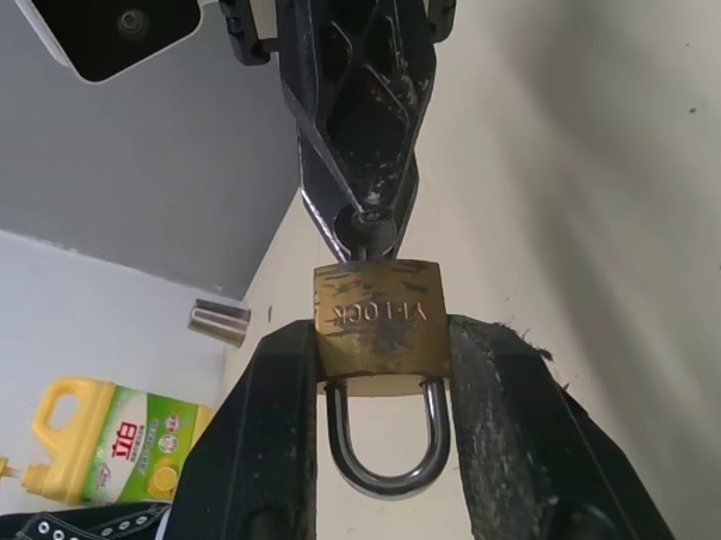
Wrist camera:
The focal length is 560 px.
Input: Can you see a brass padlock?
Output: Yep
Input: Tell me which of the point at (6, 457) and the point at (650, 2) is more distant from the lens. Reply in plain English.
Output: It would be the point at (6, 457).
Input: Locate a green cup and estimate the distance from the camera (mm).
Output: I can't see the green cup here.
